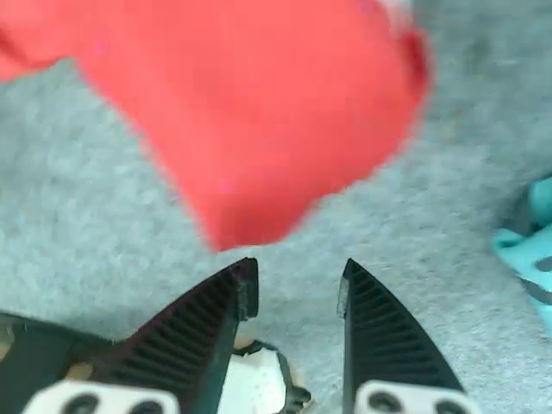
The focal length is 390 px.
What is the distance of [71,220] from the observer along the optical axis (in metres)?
0.210

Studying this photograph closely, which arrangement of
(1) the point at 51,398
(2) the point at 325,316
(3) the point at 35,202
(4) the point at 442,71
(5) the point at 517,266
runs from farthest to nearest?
(2) the point at 325,316, (3) the point at 35,202, (5) the point at 517,266, (4) the point at 442,71, (1) the point at 51,398

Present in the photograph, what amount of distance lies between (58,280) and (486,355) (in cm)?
27.3

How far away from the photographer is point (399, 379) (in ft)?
0.262

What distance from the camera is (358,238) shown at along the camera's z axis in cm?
20.1

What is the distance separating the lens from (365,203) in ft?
0.614

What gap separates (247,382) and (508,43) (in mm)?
238

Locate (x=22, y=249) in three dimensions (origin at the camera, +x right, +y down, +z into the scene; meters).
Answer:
(-0.145, 0.026, 0.227)

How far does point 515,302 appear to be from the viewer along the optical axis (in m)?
0.219

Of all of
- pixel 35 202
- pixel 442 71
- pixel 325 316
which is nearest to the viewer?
pixel 442 71

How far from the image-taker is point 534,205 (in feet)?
0.569

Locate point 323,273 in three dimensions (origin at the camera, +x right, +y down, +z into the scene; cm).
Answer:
(2.8, 3.9, 21.8)

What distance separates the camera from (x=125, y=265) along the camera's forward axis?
0.746ft

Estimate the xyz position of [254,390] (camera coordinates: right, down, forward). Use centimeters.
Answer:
(-1.3, 12.6, 26.6)

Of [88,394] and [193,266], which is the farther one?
[193,266]

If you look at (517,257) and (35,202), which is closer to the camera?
(517,257)

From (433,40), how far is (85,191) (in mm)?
170

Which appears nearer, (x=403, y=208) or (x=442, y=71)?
(x=442, y=71)

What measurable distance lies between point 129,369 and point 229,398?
0.213 metres

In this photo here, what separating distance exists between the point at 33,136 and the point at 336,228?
5.91 inches

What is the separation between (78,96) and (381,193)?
0.140 metres

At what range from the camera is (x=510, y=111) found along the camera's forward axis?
0.154m

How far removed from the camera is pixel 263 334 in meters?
0.255
